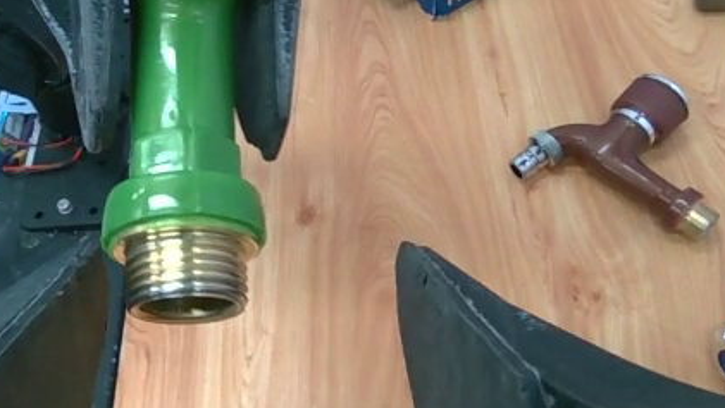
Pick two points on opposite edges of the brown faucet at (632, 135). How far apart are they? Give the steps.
Real size ≈ 7.3 cm
Edge pixels: (615, 187), (654, 75)
Size in pixels = √((654 − 615)² + (187 − 75)²) = 119 px
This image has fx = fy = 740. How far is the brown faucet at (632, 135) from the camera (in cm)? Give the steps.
Depth = focal length × real size / size in pixels = 740 × 7.3 / 119 = 45.4 cm
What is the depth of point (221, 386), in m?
0.428
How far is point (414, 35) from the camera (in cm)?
54.8
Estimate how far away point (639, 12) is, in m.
0.520
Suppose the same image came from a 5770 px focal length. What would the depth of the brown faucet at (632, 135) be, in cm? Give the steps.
Depth = focal length × real size / size in pixels = 5770 × 7.3 / 119 = 354.0 cm
